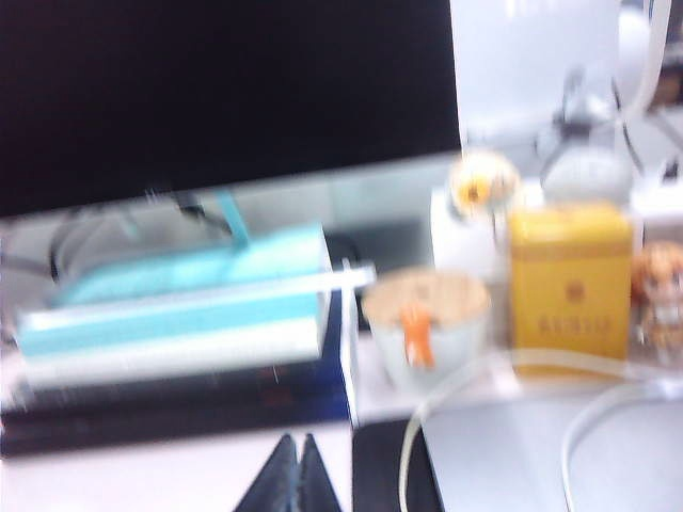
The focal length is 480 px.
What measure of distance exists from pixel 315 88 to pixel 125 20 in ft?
0.516

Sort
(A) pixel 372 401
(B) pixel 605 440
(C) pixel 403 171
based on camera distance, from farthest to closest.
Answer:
(C) pixel 403 171 > (A) pixel 372 401 > (B) pixel 605 440

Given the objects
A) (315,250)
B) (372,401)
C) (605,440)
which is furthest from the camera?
(315,250)

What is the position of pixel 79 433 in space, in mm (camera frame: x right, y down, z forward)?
(-217, 145, 395)

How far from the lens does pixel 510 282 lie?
0.395 meters

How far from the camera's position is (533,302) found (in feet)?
1.257

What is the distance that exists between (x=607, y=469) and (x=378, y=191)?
1.317 feet

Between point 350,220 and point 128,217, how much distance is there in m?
0.265

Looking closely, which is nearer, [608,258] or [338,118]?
[608,258]

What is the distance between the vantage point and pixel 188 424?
39.5 centimetres

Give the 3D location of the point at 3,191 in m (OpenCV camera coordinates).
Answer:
(-0.304, -0.056, 0.430)

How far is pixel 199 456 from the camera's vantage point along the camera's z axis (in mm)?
385

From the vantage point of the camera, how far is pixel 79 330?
0.403 meters

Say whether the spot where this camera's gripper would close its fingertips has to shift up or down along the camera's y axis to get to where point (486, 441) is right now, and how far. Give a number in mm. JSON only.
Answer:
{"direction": "down", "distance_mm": 87}

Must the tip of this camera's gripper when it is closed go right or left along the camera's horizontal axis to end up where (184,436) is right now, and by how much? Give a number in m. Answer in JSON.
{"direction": "left", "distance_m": 0.124}

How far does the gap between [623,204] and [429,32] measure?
0.734ft

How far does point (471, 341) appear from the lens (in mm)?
381

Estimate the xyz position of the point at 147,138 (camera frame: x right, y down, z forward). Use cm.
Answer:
(-17.2, -10.0, 41.9)

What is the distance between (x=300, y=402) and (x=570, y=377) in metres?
0.217

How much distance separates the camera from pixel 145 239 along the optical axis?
578 millimetres

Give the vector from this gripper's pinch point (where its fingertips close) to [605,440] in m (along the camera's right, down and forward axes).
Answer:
(0.172, 0.080, 0.213)

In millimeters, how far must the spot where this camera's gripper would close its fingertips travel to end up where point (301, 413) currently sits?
310

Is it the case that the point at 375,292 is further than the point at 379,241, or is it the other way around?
the point at 379,241

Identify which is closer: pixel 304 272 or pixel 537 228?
pixel 537 228

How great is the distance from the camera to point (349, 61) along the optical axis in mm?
402

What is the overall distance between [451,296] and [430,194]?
23.4 centimetres

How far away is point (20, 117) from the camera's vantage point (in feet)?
1.343
